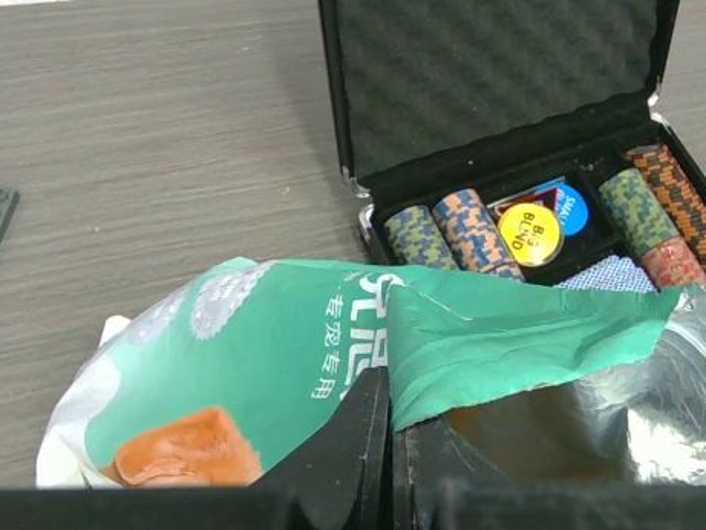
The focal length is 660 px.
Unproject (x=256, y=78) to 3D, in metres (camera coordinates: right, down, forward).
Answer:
(-0.082, -0.161, 0.592)

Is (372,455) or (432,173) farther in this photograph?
(432,173)

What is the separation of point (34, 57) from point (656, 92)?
53.1 cm

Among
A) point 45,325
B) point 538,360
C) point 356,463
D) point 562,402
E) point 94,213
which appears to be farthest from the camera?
point 94,213

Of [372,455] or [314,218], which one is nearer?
[372,455]

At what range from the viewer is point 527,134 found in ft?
1.795

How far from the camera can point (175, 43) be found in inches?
23.61

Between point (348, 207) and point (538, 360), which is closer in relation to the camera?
point (538, 360)

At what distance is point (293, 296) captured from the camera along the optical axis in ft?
0.664

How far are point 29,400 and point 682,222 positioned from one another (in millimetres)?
514

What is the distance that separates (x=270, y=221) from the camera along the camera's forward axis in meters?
0.534

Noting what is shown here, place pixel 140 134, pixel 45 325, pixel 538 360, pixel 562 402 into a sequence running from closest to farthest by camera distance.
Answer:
pixel 538 360 → pixel 562 402 → pixel 45 325 → pixel 140 134

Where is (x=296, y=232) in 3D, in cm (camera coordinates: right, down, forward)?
(-4.4, -2.5, 53.3)

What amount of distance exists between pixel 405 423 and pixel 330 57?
1.239 feet

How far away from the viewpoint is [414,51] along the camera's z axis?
0.471 metres

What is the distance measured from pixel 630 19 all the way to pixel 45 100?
0.479 m

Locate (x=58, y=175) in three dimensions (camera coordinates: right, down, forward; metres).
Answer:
(-0.226, -0.068, 0.531)

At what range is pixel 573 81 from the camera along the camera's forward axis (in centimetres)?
54.5

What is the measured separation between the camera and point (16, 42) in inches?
22.88

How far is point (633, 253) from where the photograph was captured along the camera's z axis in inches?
20.83

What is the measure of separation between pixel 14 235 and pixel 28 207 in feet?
0.079

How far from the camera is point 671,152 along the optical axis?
57.0cm

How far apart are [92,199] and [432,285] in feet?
1.356
